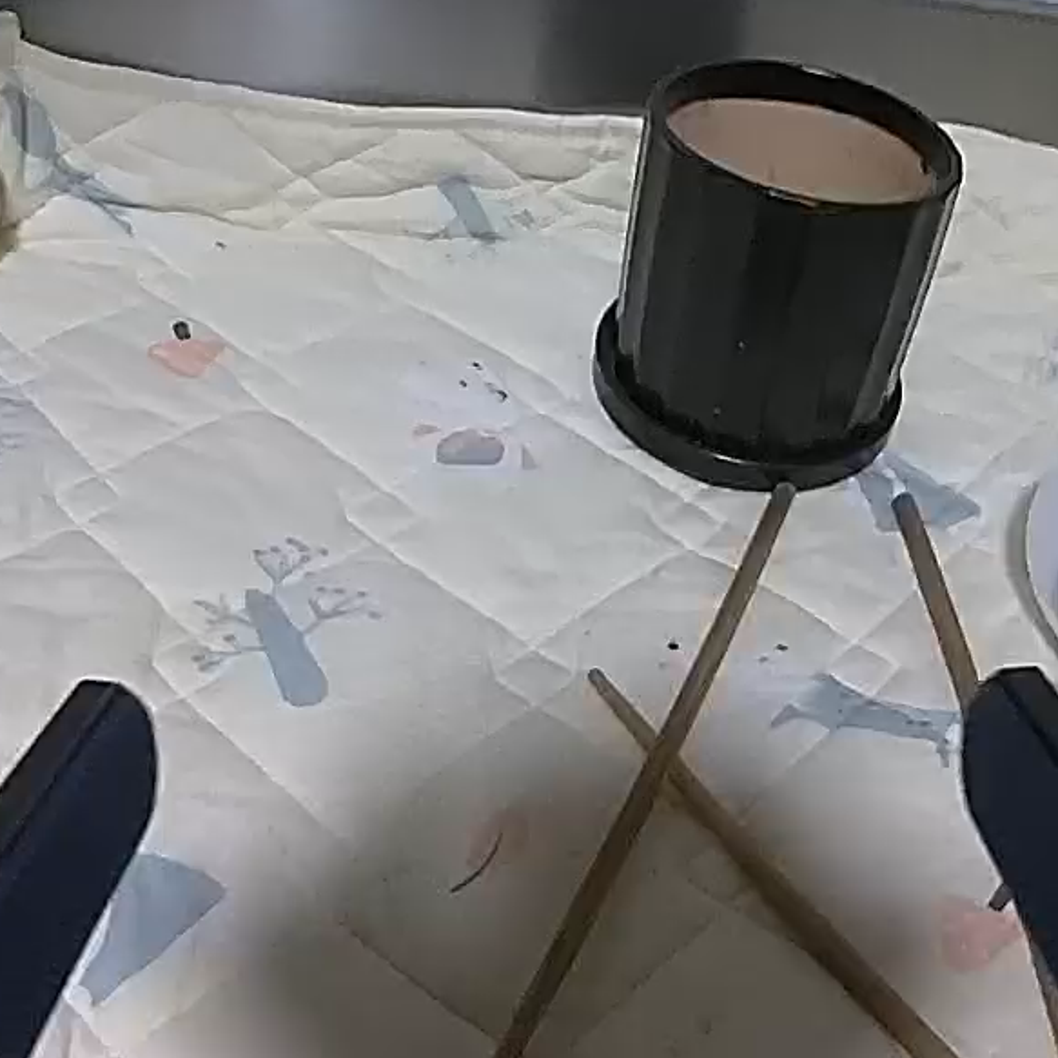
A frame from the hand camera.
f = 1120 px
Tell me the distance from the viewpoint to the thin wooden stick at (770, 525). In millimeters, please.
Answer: Approximately 354 mm.
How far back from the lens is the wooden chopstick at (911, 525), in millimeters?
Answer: Approximately 359 mm.
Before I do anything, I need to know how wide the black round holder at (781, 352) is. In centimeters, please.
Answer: Approximately 9.5 cm.
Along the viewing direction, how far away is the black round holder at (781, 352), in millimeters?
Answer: Approximately 339 mm.
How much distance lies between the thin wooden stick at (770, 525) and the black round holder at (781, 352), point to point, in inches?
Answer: Approximately 2.3 in.
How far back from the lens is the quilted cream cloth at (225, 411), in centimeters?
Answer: Approximately 37.4 cm.
